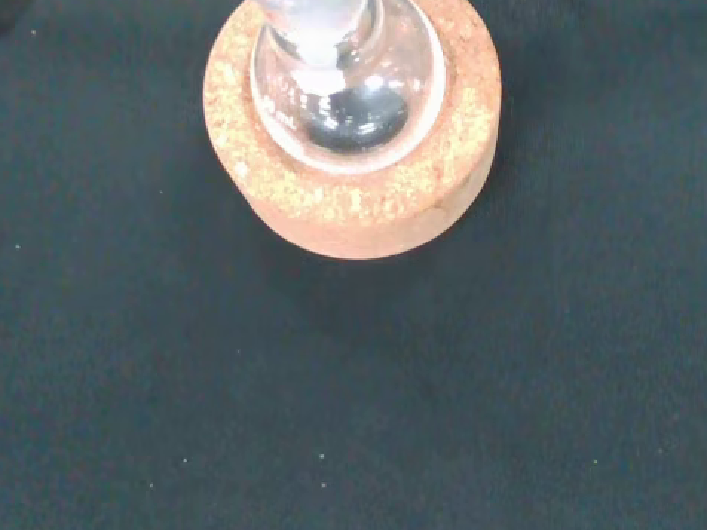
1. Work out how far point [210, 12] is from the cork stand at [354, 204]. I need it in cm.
Roughly 9.1 centimeters in a straight line.
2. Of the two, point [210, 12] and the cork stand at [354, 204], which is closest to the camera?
Should be the cork stand at [354, 204].
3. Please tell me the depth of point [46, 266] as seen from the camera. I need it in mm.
Looks like 264 millimeters.
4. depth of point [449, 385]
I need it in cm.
It's about 24.3 centimeters away.
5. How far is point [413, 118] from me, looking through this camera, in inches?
I'd estimate 9.1 inches.
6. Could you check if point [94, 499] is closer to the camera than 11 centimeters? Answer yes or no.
No.
